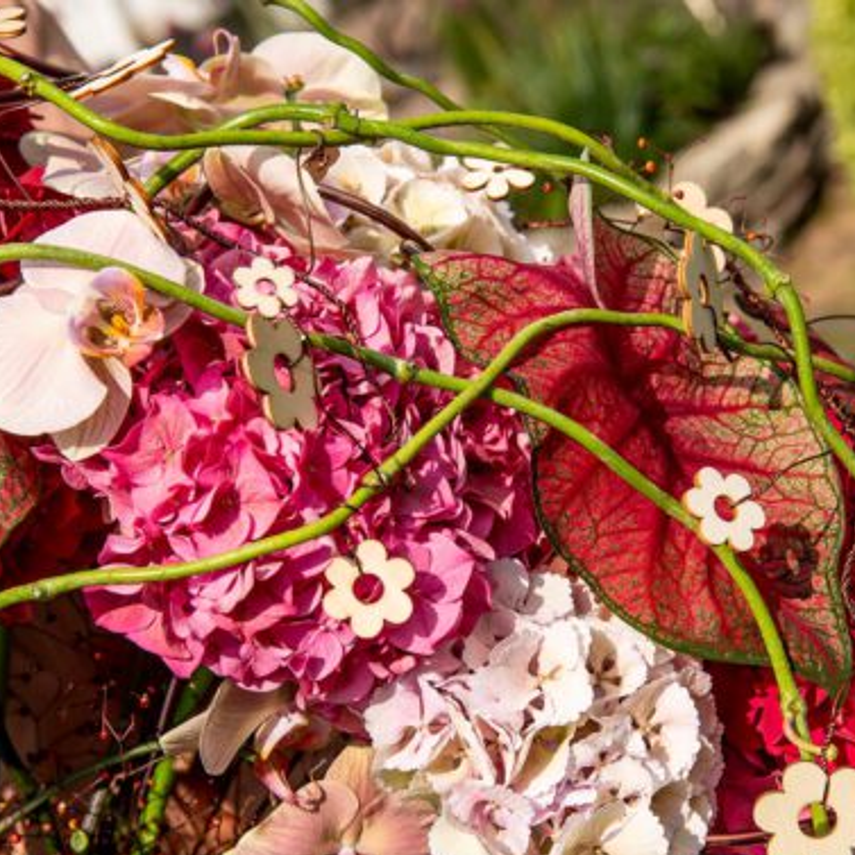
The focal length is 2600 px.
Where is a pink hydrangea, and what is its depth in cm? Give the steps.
Position in the image: (295, 481)
Edge pixels: (96, 613), (486, 404)
Size in the image = √((486 − 96)² + (613 − 404)²) = 442 px
Physical size ≈ 17.2 cm
Depth = focal length × physical size ÷ size in the image = 2600 × 17.2 ÷ 442 = 101.2 cm
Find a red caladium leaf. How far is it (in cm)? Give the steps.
Position in the image: (667, 450)
Edge pixels: (472, 255), (840, 681)
Size in the image = √((840 − 472)² + (681 − 255)²) = 563 px
Physical size ≈ 22.5 cm
Depth = focal length × physical size ÷ size in the image = 2600 × 22.5 ÷ 563 = 103.9 cm
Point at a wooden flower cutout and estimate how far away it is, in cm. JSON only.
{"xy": [813, 833], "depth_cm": 98.5}
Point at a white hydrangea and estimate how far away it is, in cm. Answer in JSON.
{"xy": [556, 751], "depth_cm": 102.0}
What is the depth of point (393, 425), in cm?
101.4
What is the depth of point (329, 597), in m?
0.99
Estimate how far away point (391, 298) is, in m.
1.05
